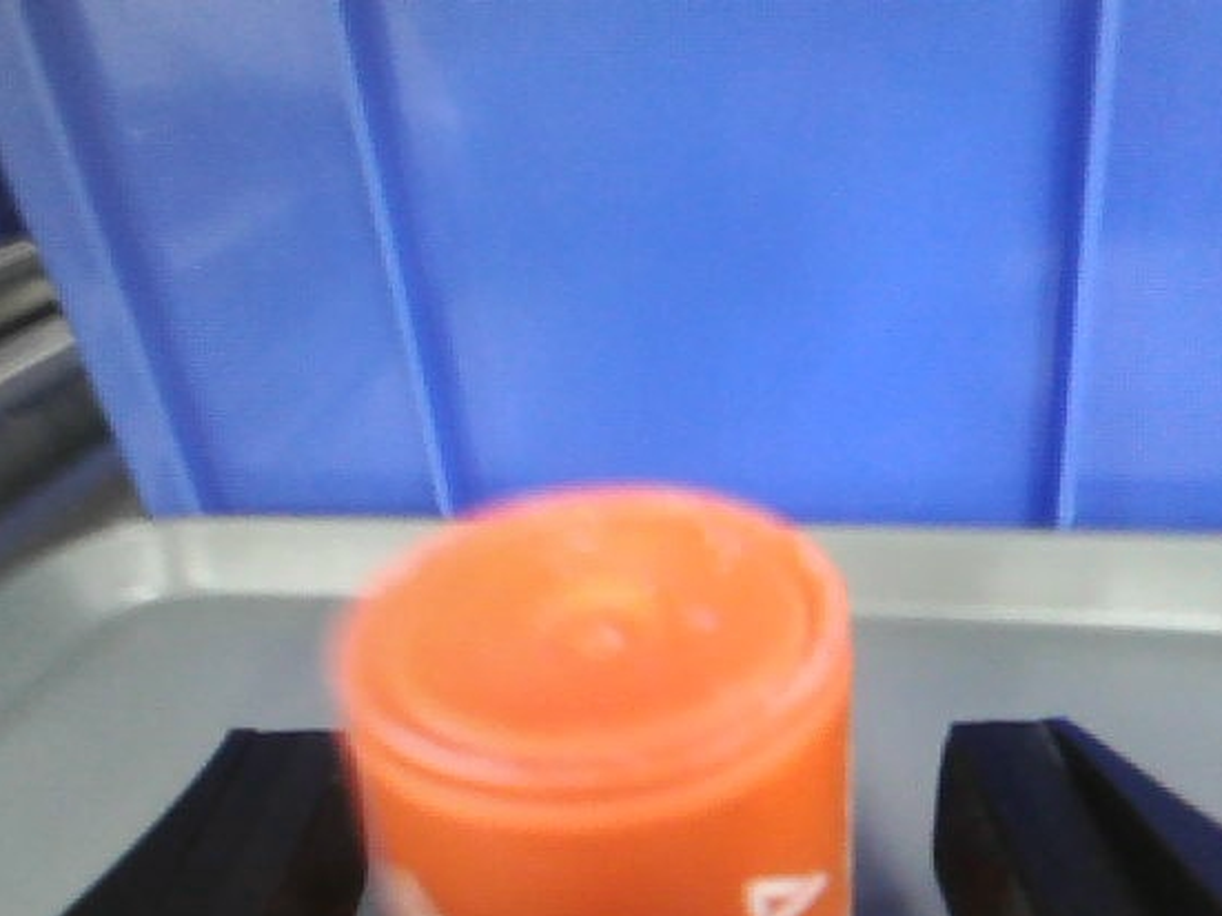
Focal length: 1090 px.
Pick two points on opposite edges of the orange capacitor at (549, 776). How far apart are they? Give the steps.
Physical span ≈ 4.1 cm
Edges: (355, 776), (848, 776)
Span in the image = 848 - 355 = 493 px
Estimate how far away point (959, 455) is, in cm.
23.2
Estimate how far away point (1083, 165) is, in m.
0.201
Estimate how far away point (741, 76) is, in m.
0.205
